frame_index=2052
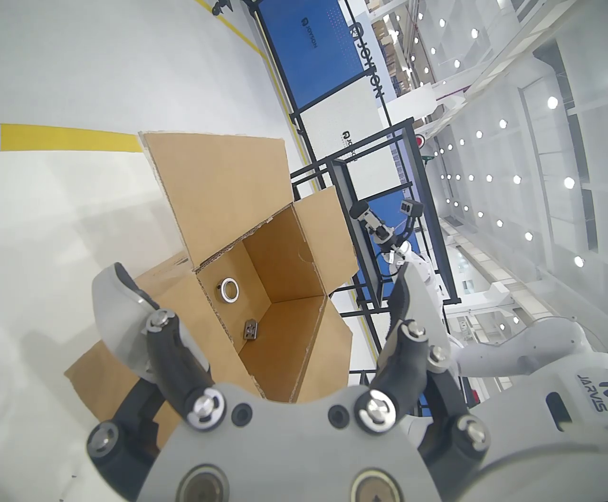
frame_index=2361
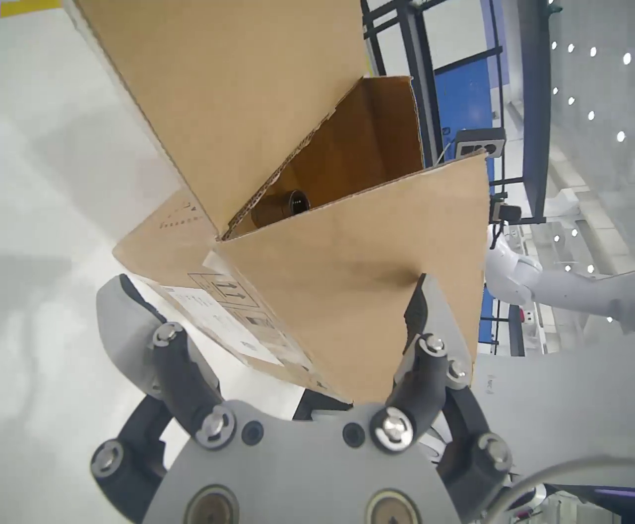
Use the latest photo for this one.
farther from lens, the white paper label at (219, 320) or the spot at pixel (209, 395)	The white paper label at (219, 320)
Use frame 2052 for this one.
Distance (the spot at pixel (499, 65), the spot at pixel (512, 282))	3.85 metres
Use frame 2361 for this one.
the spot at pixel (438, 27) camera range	1.92 metres
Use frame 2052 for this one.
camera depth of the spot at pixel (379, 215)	2.95 metres
